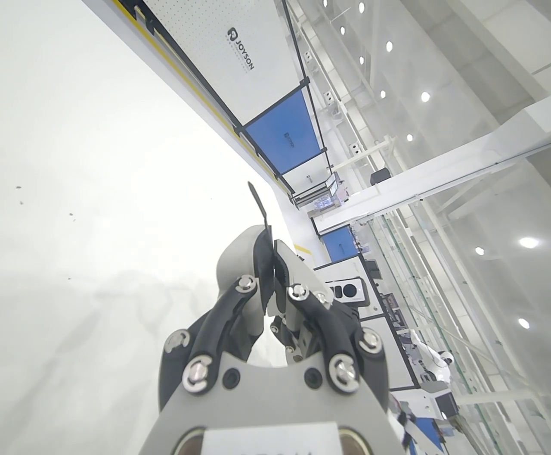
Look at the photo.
does the surface at (389, 132) sit further than 10 meters away from the lens
Format: JSON
Answer:
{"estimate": false}
Depth-wise, which is further back, the surface at (464, 54) or the surface at (213, 132)? Format: JSON
Answer:
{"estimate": "surface at (464, 54)"}
Estimate the distance between the camera and the surface at (436, 222). In meters, please. Format: JSON
Answer:
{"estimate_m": 3.63}
Check: the surface at (405, 179) nearer than 1 meter to camera? Format: JSON
Answer:
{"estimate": false}
What depth does the camera see the surface at (389, 102) at in meters? Format: JSON
Answer:
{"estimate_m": 3.66}
How far is it from the surface at (436, 222) over to the surface at (464, 54) in meters? Format: JSON
Answer:
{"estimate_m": 2.53}
So how far is the surface at (405, 179) from the surface at (389, 102) in meters? Format: JSON
Answer:
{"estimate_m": 2.22}
Not the pixel distance, the real one: how far is the surface at (447, 277) from the surface at (213, 132) in meters? Format: JSON
Answer:
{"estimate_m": 4.93}
